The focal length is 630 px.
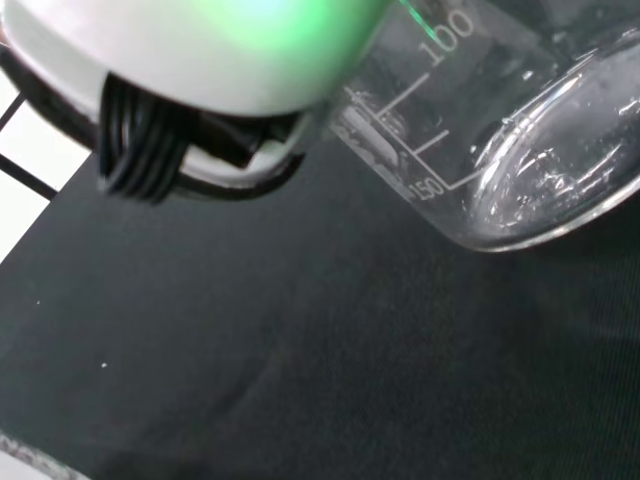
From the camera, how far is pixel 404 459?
0.407ft

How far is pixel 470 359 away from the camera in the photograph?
0.424ft

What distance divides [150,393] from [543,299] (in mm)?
139

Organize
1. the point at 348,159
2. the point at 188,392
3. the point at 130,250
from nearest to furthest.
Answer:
the point at 188,392 < the point at 348,159 < the point at 130,250

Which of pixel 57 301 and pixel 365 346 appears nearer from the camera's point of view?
pixel 365 346

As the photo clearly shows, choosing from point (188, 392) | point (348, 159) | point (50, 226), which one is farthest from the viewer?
point (50, 226)

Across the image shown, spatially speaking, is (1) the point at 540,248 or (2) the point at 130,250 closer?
(1) the point at 540,248

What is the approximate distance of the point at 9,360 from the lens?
351 mm

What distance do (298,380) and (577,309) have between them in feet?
0.240

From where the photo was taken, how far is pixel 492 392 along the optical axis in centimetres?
12.0

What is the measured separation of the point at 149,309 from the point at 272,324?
9.2 cm

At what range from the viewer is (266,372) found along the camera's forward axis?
0.576 feet

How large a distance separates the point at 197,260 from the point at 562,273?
17.0 centimetres

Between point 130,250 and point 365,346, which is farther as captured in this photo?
point 130,250

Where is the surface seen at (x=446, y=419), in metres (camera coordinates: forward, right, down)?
(0.124, 0.025, 0.035)

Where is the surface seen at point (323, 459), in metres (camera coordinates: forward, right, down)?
(0.139, 0.001, 0.048)

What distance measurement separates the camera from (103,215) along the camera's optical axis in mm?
432

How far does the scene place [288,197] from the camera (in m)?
0.245

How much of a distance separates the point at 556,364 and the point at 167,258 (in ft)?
0.685

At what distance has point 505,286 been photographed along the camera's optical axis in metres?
0.136

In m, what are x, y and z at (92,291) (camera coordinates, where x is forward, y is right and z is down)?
(0.334, -0.119, 0.027)

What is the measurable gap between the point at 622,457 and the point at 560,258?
0.148ft

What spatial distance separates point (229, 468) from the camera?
0.159m
